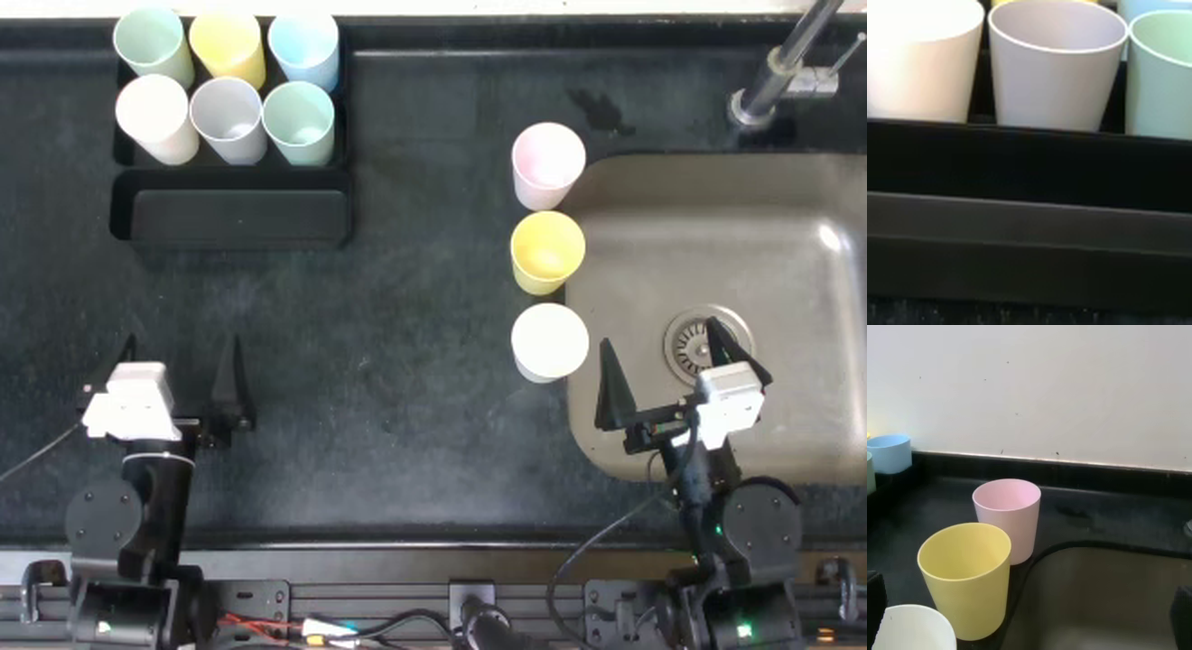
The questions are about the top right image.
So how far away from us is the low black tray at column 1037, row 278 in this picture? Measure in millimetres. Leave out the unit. 275
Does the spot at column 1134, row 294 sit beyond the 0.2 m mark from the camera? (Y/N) Y.
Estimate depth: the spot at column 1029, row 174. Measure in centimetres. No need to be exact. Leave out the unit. 34
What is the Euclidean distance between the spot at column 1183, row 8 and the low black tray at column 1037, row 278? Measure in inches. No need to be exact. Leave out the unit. 8
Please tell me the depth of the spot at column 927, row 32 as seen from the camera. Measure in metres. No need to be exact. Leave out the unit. 0.37
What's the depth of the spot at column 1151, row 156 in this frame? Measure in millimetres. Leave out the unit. 331
